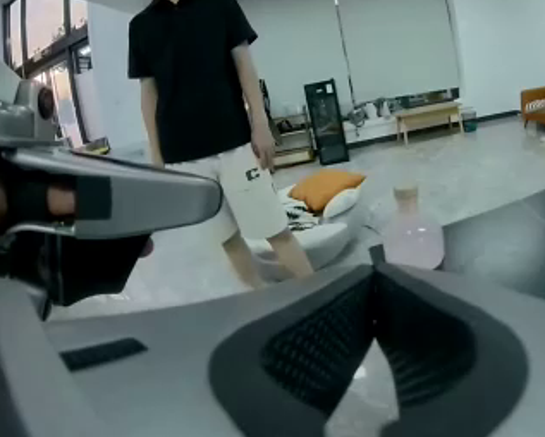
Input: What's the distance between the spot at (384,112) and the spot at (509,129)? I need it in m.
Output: Going straight from the spot at (384,112) to the spot at (509,129) covers 1.67 m.
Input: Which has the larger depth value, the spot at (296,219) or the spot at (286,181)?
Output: Depth comparison of the spot at (296,219) and the spot at (286,181): the farther is the spot at (286,181).
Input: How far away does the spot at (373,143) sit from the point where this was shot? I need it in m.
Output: The spot at (373,143) sits 3.16 m from the camera.
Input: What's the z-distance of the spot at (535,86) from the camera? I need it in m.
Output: The range from the camera to the spot at (535,86) is 1.89 m.
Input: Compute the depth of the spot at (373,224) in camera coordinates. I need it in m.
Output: The spot at (373,224) has a depth from the camera of 1.63 m.
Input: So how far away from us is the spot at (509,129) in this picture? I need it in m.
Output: The range from the camera to the spot at (509,129) is 2.08 m.
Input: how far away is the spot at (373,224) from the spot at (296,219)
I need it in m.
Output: Between the spot at (296,219) and the spot at (373,224), the distance is 0.53 m.
